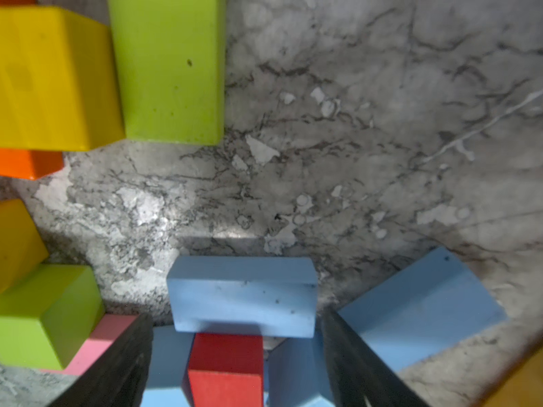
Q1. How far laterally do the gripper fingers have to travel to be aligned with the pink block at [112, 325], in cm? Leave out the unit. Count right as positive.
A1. -6.6

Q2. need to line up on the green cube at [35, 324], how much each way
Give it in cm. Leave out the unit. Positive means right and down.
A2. (-7.9, -0.8)

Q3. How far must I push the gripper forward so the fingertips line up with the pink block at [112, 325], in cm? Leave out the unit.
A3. 1.4

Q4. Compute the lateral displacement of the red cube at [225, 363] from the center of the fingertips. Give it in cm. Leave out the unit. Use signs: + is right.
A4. -0.6

